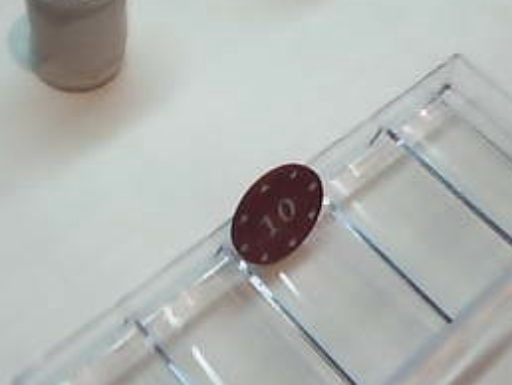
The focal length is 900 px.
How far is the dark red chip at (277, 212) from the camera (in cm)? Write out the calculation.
Actual size ≈ 3.8 cm
Endpoints: (237, 253), (316, 174)
Size in the image = √((316 - 237)² + (253 - 174)²) = 112 px
Distance from the camera = focal length · actual size / size in the image = 900 · 3.8 / 112 = 30.5 cm
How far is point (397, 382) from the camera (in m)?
0.298
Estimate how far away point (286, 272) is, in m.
0.319
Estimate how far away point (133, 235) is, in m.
0.325
